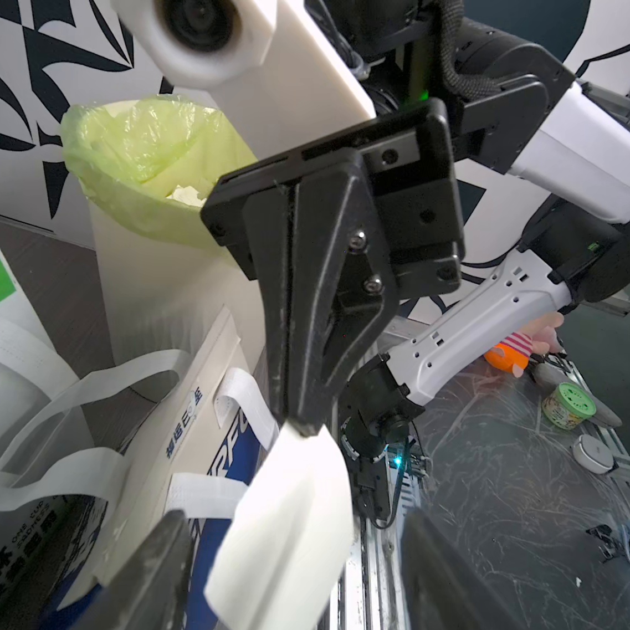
The gap from the gripper tips to the cream-white takeout receipt is around 0.4 cm.
